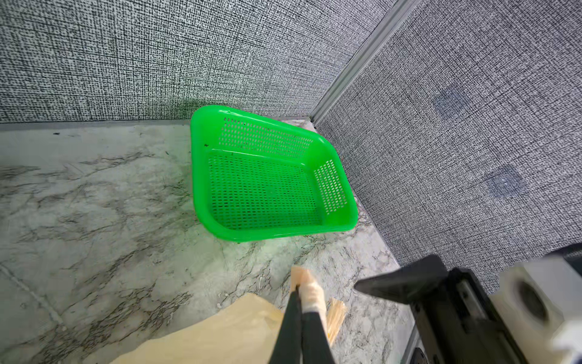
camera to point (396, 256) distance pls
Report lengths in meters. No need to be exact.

Roughly 0.75 m.

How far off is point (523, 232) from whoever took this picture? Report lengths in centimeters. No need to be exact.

Roughly 51 cm.

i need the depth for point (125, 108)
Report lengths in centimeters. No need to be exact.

Roughly 39 cm.

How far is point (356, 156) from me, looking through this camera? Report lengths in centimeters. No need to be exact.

Roughly 76 cm.

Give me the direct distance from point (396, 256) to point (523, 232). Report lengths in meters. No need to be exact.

Roughly 0.34 m.

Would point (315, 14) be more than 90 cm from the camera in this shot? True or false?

False.

